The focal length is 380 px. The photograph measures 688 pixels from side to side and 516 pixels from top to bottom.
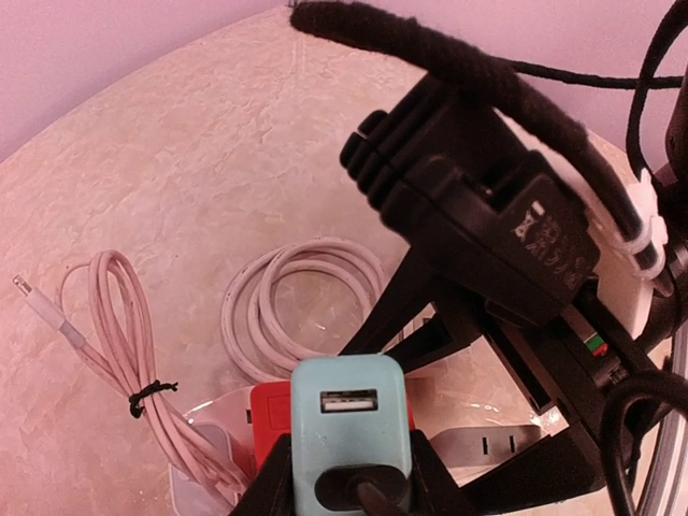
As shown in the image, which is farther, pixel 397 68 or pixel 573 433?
pixel 397 68

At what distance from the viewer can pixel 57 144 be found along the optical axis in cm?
33.4

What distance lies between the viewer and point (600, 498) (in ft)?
0.596

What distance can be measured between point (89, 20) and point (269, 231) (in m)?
0.382

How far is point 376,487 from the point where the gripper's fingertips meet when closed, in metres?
0.030

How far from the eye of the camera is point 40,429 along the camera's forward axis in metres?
0.180

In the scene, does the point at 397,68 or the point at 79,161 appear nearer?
the point at 79,161

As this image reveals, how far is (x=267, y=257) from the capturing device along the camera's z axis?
0.893ft

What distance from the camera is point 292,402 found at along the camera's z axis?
0.079 m

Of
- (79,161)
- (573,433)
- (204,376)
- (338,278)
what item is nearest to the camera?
(573,433)

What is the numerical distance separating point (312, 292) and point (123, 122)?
0.304 m

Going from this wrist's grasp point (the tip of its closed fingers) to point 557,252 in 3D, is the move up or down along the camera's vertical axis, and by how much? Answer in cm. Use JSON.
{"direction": "up", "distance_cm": 5.2}

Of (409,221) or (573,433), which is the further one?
(573,433)

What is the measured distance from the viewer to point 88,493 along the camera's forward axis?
164mm

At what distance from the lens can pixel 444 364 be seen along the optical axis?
0.775 feet

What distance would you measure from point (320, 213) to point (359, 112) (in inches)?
5.96

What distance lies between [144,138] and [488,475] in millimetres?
399

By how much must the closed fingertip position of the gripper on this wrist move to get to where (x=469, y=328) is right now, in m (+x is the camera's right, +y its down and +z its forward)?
(0.055, -0.019, 0.071)

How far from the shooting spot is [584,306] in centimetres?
9.7

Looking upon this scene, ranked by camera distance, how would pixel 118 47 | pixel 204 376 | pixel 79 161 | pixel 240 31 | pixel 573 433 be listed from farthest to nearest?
1. pixel 240 31
2. pixel 118 47
3. pixel 79 161
4. pixel 204 376
5. pixel 573 433

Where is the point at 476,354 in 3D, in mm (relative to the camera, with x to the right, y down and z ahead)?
(89, 65, 241)

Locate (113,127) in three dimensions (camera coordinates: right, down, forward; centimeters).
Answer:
(-25.8, -14.6, 35.2)

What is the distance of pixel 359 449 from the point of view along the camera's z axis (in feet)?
0.239

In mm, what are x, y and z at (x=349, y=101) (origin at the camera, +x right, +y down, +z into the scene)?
(5, -173, 395)

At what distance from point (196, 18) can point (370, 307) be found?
51.9 centimetres

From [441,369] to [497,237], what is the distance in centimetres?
20.1

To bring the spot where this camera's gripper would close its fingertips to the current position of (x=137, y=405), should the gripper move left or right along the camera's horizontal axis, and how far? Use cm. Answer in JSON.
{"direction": "left", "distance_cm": 6.7}
